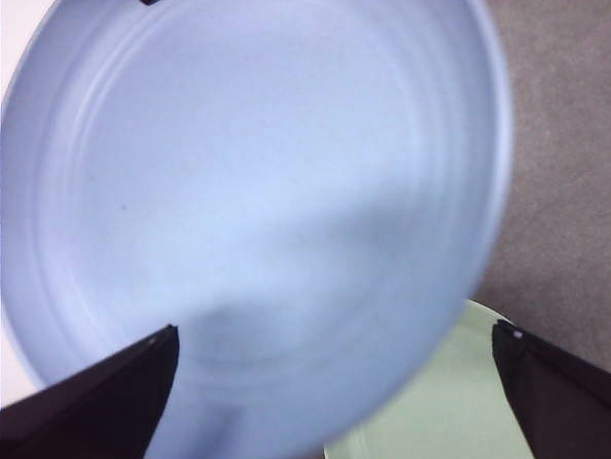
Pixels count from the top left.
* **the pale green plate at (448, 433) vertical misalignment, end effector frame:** down by 17.6 cm
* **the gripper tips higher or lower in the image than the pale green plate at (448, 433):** higher
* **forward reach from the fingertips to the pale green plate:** 15.5 cm
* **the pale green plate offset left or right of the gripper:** right by 8.1 cm
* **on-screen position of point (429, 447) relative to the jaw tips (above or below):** below
